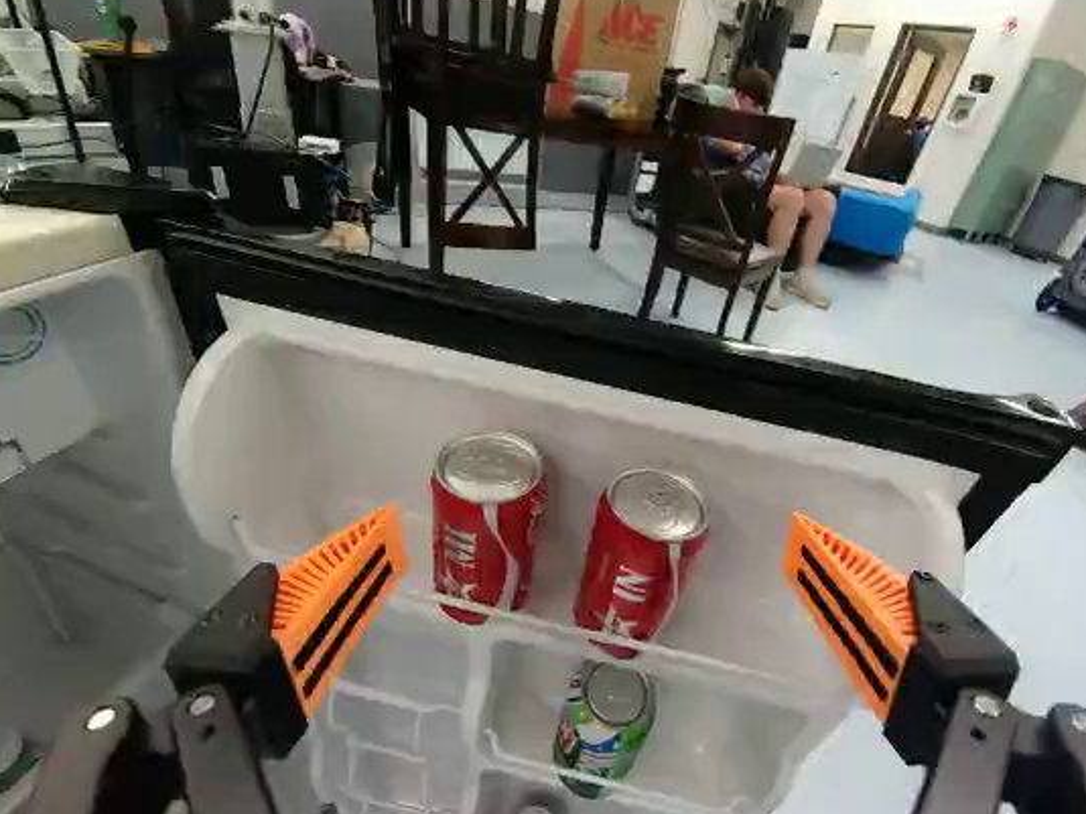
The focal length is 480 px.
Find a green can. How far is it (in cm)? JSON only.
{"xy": [605, 725], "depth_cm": 32.2}
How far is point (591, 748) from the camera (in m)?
0.329
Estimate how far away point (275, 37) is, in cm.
134.1
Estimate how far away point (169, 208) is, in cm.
23.8
